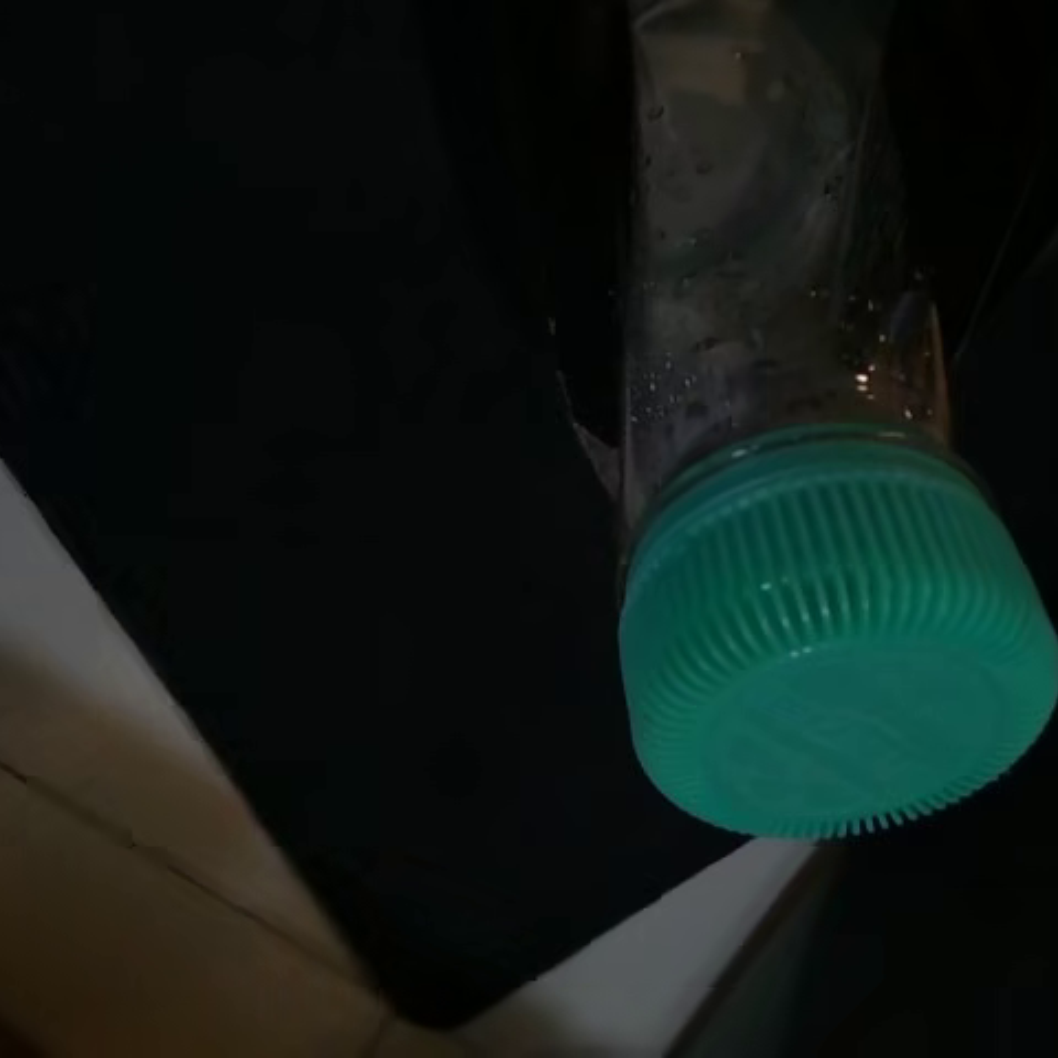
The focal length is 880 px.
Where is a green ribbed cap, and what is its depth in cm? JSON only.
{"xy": [845, 655], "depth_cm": 6.3}
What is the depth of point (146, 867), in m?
0.593
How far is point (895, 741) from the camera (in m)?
0.069
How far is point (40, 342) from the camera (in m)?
0.482
